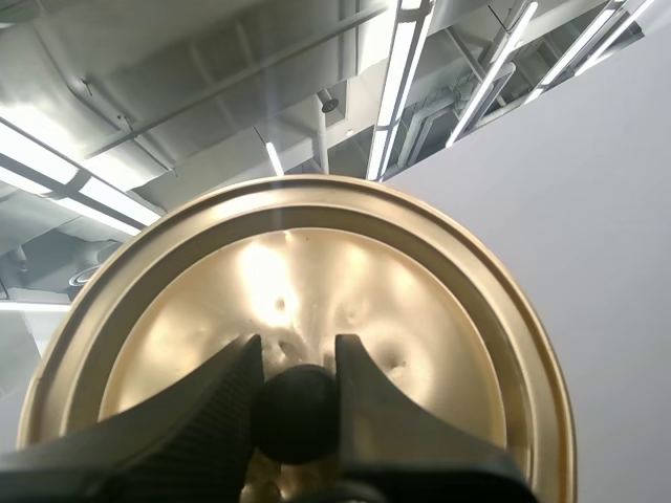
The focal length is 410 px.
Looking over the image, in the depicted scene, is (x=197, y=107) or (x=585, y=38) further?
(x=585, y=38)

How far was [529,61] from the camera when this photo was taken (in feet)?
12.19

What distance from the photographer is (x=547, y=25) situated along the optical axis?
2955 millimetres

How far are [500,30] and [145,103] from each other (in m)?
2.50

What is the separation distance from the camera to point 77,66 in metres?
1.60

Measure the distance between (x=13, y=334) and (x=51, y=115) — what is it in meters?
1.22

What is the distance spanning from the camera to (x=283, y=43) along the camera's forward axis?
80.93 inches

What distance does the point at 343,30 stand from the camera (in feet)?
7.26

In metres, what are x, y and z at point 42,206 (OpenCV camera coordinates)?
(-1.640, -0.213, 2.230)

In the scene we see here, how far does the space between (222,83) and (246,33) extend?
0.32 meters

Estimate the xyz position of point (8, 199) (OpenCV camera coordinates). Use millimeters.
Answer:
(-1674, -232, 2047)

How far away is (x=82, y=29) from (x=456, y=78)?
292.6 centimetres

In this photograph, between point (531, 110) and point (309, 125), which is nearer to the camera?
point (531, 110)

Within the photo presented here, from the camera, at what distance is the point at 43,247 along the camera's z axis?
2.66m

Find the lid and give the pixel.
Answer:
(314, 272)

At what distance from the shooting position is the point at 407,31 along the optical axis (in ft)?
7.27

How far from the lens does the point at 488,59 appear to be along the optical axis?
3.19 metres

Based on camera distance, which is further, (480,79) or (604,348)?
(480,79)
